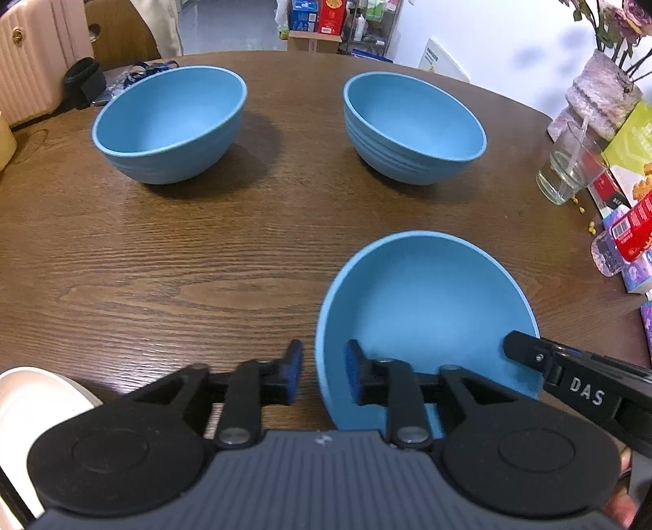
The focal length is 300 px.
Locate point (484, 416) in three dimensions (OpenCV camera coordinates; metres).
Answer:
(0.040, 0.036, 0.062)

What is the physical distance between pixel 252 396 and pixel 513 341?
0.560 feet

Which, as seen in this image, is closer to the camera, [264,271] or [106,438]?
[106,438]

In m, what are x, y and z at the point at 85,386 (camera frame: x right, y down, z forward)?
(-0.191, 0.091, 0.172)

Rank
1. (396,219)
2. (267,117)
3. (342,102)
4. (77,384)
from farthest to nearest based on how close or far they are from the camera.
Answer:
(342,102)
(267,117)
(396,219)
(77,384)

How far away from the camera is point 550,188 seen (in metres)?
0.344

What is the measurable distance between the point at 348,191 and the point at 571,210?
37.7 centimetres

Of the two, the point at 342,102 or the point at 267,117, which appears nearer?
the point at 267,117

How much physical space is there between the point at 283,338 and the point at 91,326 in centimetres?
16.3

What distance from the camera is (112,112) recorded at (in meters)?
0.218

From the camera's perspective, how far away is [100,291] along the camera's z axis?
0.207m

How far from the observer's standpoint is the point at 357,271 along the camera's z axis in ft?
0.557

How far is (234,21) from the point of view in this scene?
2.264 m

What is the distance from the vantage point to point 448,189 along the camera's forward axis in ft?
1.034

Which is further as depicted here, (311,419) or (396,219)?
(396,219)

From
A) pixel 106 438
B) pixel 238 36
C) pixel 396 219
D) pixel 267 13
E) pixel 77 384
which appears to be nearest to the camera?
pixel 106 438

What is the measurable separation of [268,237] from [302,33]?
1726mm

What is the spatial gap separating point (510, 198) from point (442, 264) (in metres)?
0.227

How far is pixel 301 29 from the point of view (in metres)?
1.352

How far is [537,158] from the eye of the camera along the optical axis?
40.5 centimetres

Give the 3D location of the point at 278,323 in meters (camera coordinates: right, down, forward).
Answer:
(-0.035, 0.039, 0.222)

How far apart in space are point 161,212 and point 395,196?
22.8 centimetres

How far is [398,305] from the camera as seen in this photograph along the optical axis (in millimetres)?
201
